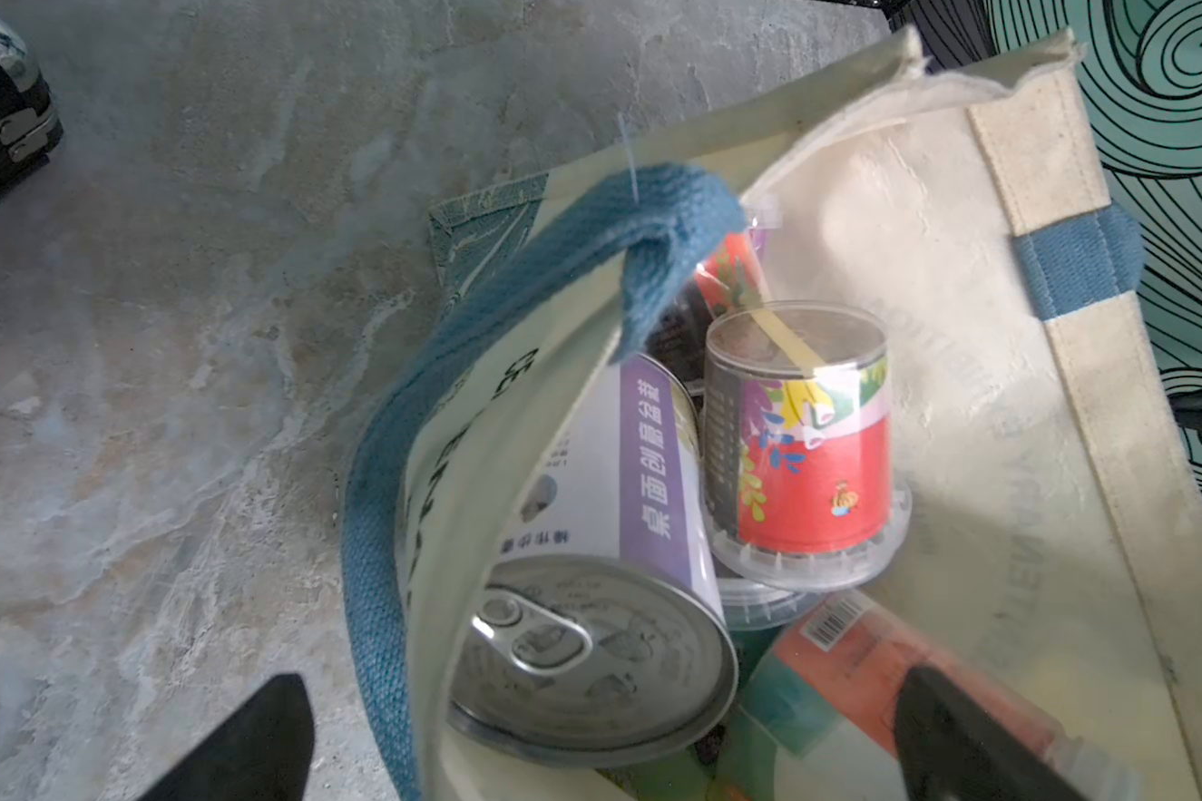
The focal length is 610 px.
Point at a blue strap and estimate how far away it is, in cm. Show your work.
Pixel: (1082, 258)
Opposite edges: (1069, 218), (1098, 301)
Size in the image = √((1098 - 1069)² + (301 - 218)²) = 88 px
Real size ≈ 4.1 cm
Depth = focal length · real size / size in the image = 610 · 4.1 / 88 = 28.4 cm
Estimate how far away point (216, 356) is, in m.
0.26
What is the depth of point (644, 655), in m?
0.14
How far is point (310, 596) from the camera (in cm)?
24.8
